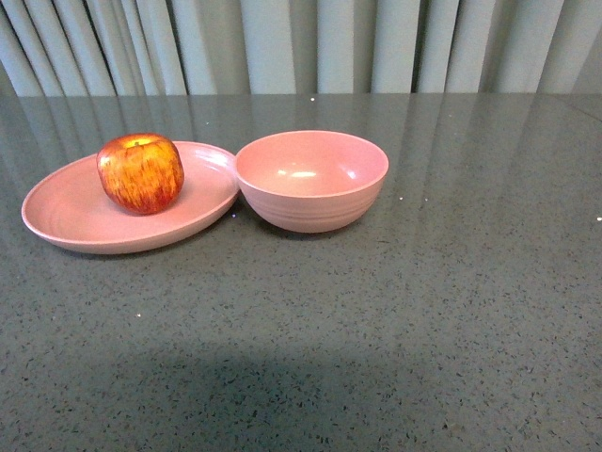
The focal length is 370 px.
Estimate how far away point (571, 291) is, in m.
0.27
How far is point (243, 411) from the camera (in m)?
0.20
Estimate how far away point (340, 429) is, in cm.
18.8
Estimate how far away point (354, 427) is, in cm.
18.8
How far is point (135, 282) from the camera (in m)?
0.28
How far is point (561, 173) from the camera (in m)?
0.43
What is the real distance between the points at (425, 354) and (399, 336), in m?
0.02
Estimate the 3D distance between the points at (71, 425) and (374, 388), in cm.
16.2
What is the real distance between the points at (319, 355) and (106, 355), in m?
0.13
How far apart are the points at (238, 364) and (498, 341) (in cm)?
16.3
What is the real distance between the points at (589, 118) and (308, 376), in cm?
65.6
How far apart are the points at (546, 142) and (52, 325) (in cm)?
59.5
